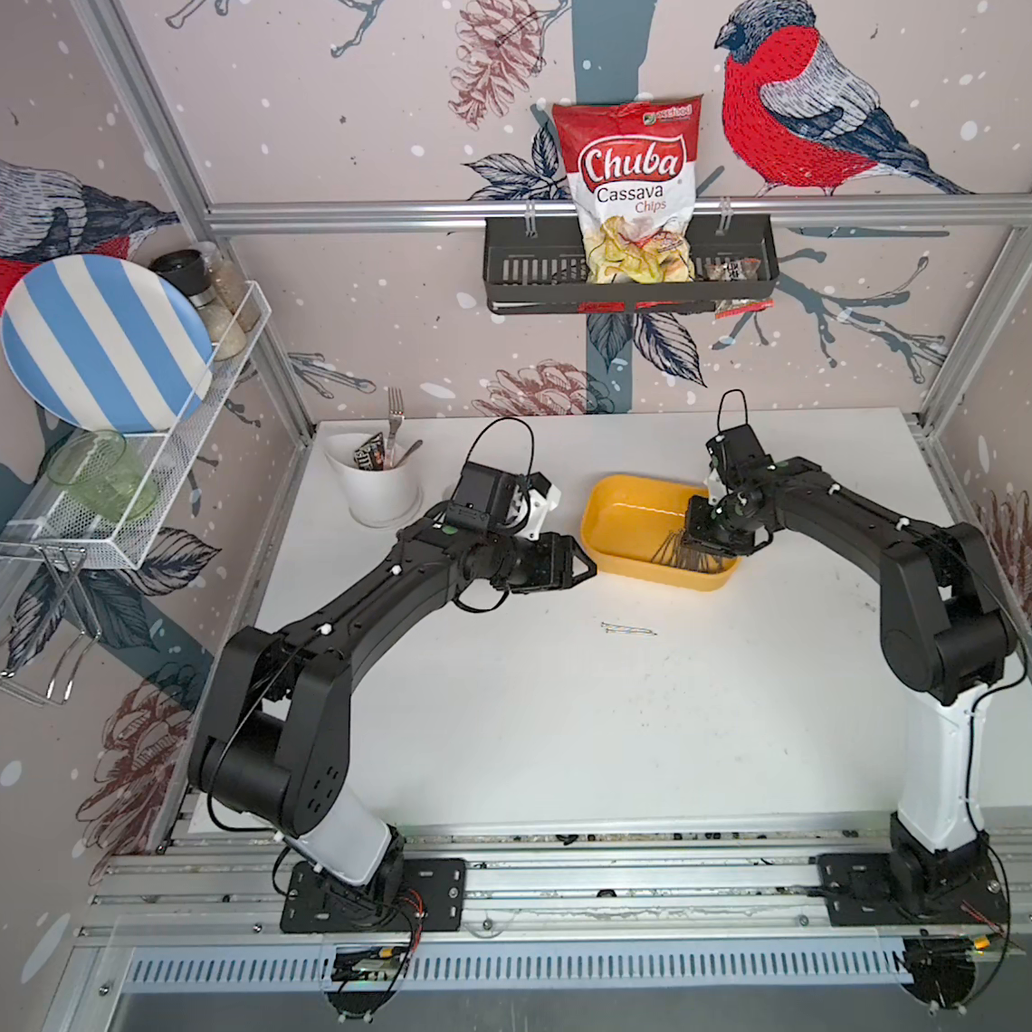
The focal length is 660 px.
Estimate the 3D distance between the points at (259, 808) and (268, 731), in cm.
5.1
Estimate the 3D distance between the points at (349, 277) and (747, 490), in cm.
72.7
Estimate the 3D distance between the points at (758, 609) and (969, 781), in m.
0.41
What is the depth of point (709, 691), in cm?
90.9
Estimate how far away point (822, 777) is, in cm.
84.8
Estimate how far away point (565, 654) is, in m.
0.93
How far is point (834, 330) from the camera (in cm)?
117.4
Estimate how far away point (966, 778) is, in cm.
60.7
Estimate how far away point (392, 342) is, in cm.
115.4
